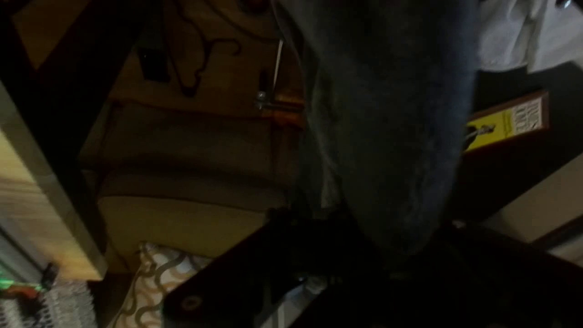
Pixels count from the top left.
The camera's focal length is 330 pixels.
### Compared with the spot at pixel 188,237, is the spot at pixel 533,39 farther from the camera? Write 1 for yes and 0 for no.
0

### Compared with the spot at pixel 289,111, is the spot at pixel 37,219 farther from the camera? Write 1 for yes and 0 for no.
0

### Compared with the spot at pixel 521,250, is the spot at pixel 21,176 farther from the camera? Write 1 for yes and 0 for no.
1

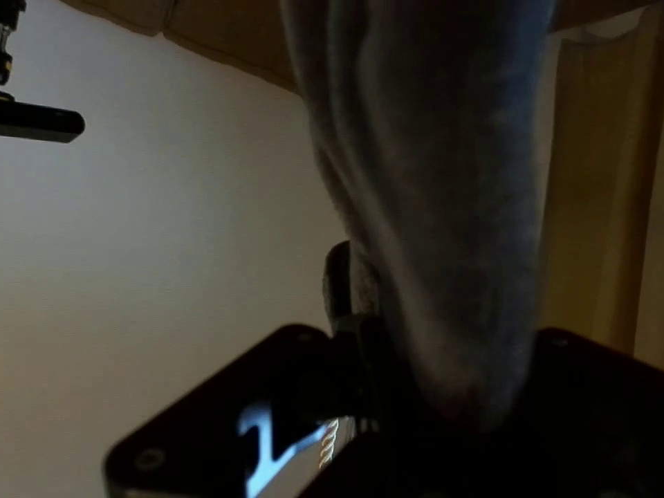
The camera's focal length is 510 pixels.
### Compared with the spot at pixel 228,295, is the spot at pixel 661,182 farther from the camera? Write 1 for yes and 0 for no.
0

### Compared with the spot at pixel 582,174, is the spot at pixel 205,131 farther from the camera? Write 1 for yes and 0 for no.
1

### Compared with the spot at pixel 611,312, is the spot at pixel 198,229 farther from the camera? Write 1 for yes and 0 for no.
1

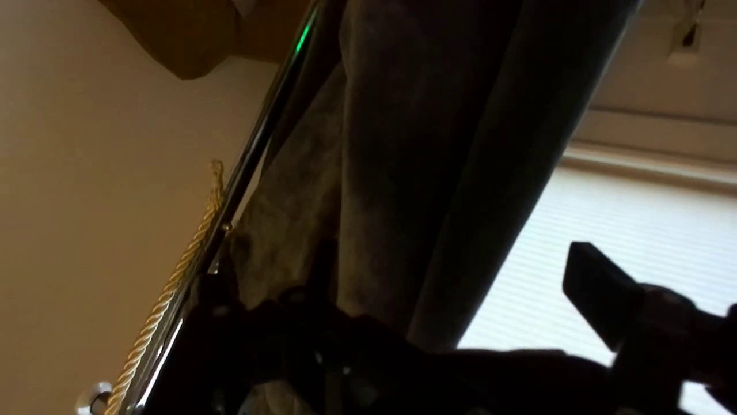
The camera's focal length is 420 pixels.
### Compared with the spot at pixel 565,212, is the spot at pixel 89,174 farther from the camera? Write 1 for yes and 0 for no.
1

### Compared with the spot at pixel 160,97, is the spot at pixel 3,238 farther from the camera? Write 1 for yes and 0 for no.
0

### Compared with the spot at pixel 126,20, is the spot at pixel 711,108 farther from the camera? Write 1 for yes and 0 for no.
0

